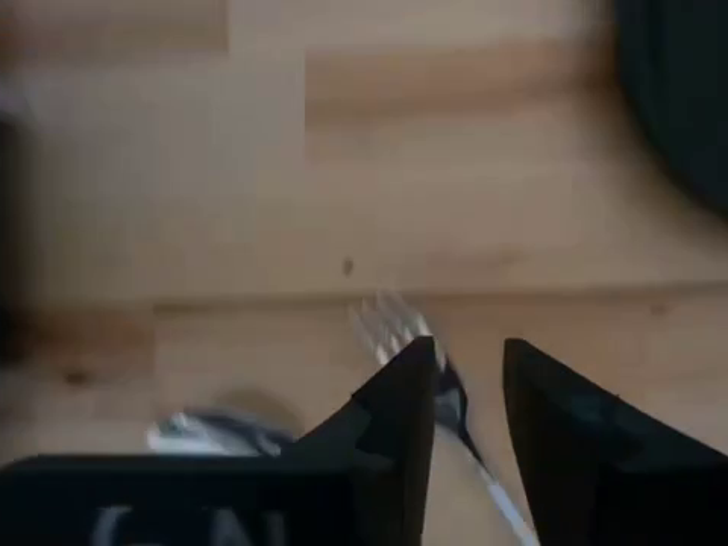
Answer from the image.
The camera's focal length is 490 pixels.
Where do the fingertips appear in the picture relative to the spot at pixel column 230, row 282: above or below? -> Below.
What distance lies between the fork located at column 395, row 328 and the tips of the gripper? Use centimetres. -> 7.7 cm.
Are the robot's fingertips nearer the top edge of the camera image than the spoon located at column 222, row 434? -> Yes.
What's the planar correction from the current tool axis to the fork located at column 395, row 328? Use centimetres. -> Left by 2.3 cm, down by 2.5 cm.
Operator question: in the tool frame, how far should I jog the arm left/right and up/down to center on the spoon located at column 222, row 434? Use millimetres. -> Left by 88 mm, down by 62 mm.
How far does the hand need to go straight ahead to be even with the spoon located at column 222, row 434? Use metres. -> 0.055 m.
